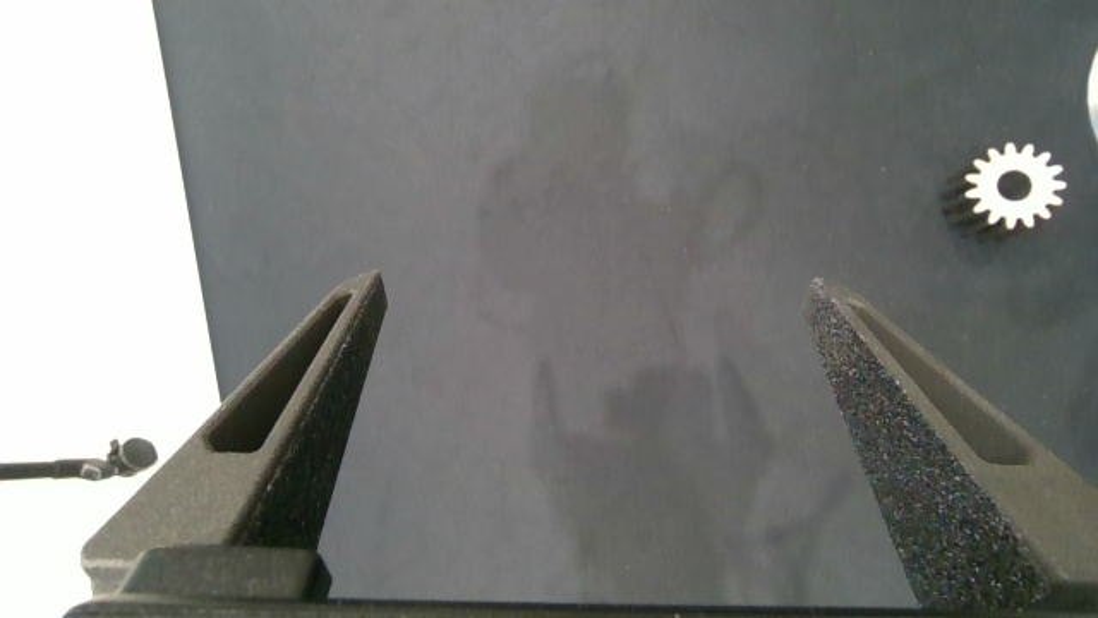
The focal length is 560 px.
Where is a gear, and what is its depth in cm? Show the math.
Pixel: (1007, 162)
Edge pixels: (1015, 150), (1015, 224)
Apparent span = 224 - 150 = 74 px
Real span: about 3.6 cm
Distance from the camera = focal length * real span / apparent span = 560 * 3.6 / 74 = 27.2 cm
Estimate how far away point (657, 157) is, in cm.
32.5
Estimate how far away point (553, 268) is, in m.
0.330
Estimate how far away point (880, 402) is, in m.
0.096
